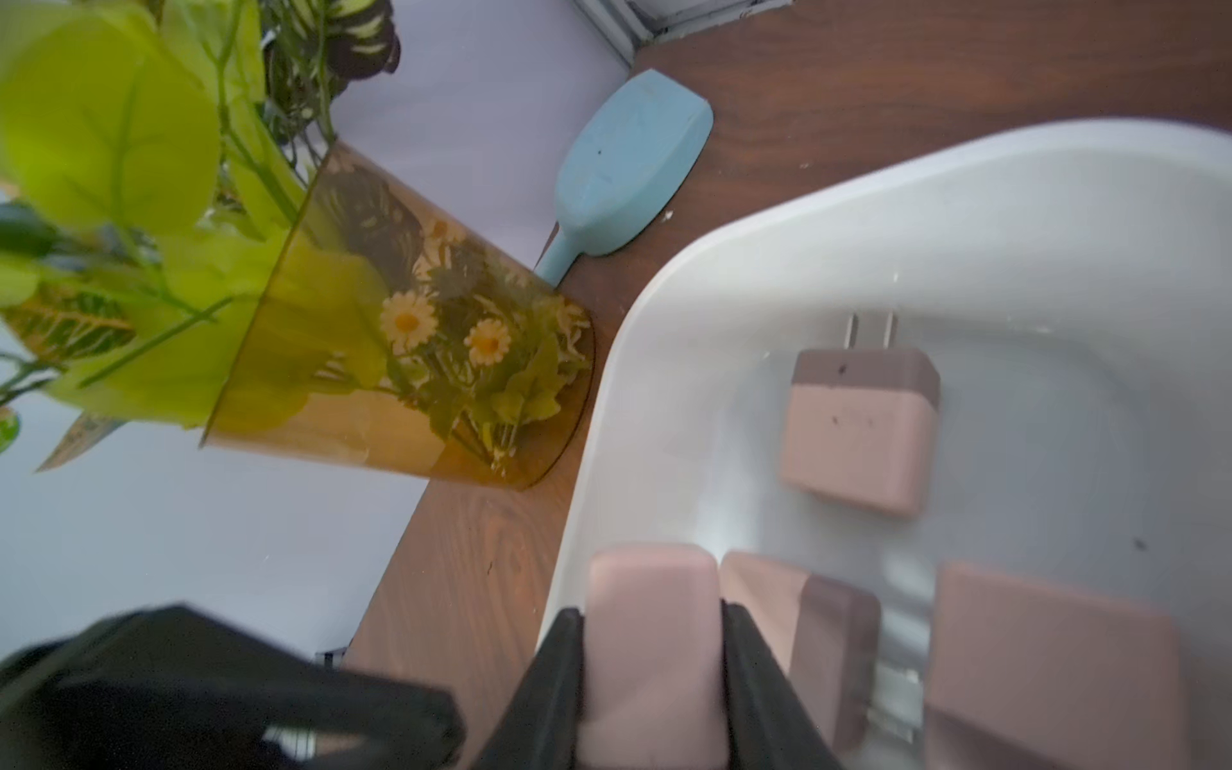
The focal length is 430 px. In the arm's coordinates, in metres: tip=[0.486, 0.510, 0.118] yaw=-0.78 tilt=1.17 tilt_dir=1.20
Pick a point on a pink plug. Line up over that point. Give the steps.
Pink plug: at (650, 701)
Where the gripper would land: (637, 633)
Offset right in the image: about 0.010 m
Offset up in the image: about -0.011 m
Image right, in the arm's axes = (cos(yaw), sin(yaw)) = (cos(-0.78), sin(-0.78)) = (0.711, -0.703)
Image up, in the arm's axes = (-sin(yaw), cos(yaw)) = (0.703, 0.711)
Move = offset right * image right + offset up * image up = 0.010 * (0.711, -0.703) + (-0.011) * (0.703, 0.711) = (-0.001, -0.015) m
Target = tip + move = (0.486, 0.510) + (-0.001, -0.015) = (0.485, 0.495) m
Distance to move = sqrt((-0.001)^2 + (-0.015)^2) = 0.015 m
Lined up before moving (within 0.02 m)? 0.015 < 0.02, so yes
